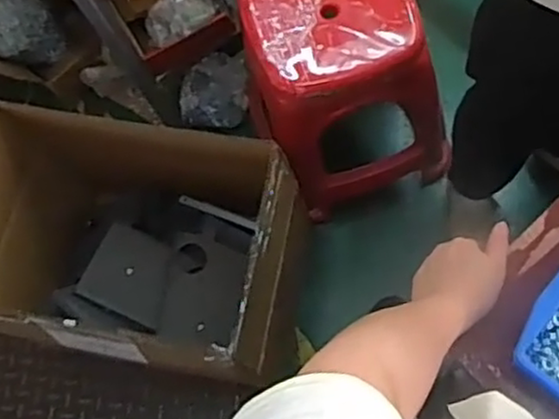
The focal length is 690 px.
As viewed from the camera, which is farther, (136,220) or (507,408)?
(136,220)

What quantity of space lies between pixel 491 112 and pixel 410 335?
97.5 cm

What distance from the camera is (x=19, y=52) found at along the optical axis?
152.6 cm

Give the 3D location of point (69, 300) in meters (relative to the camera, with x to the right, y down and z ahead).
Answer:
(-0.358, 0.155, 1.299)

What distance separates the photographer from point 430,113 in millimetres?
1294

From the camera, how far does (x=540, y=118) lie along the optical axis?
1274mm

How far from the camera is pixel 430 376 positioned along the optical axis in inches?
18.42

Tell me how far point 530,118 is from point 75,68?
1011 millimetres

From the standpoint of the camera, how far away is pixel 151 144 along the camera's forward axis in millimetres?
1351

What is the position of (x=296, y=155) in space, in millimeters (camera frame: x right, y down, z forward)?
(32, -94, 1205)

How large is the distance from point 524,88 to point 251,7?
1.773 feet

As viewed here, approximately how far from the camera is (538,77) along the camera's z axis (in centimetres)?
123.7

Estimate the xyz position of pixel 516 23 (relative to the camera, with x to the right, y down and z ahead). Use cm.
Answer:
(43.9, -34.6, 121.4)

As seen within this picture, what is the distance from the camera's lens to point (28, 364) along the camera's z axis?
1.507 meters

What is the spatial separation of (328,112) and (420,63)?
174 mm

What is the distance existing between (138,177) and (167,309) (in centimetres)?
27.7

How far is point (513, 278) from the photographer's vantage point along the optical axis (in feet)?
2.007

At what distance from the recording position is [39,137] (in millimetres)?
1269
